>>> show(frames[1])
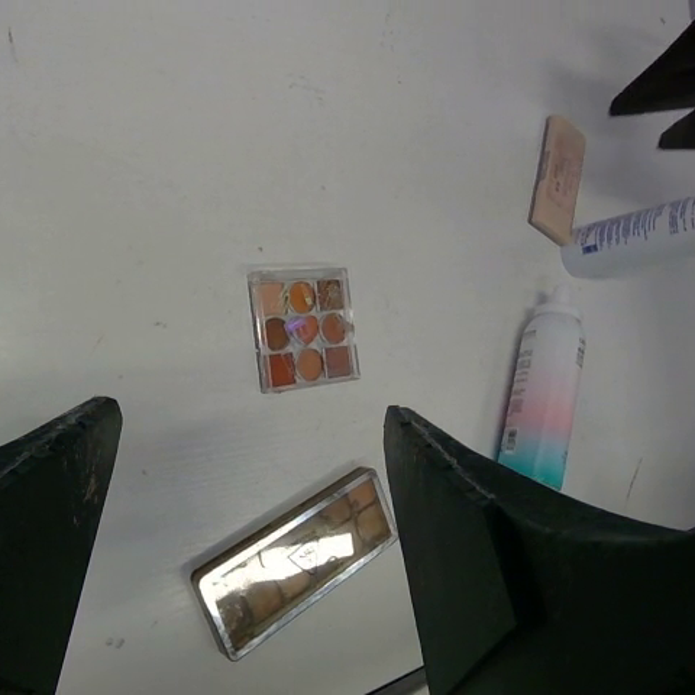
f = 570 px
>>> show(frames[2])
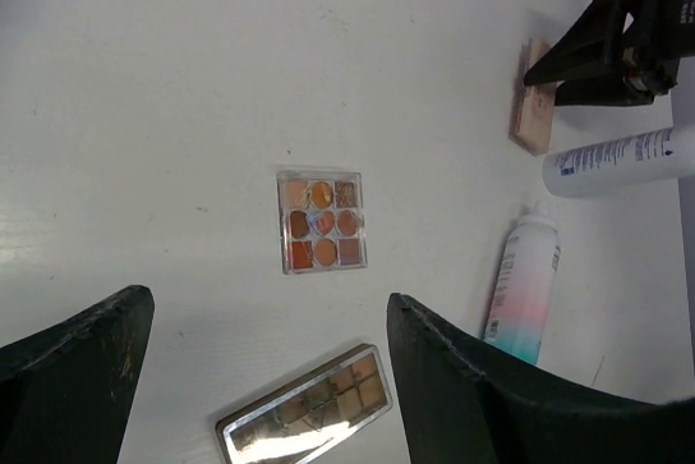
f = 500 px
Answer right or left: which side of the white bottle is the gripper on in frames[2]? left
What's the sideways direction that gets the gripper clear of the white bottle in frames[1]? left
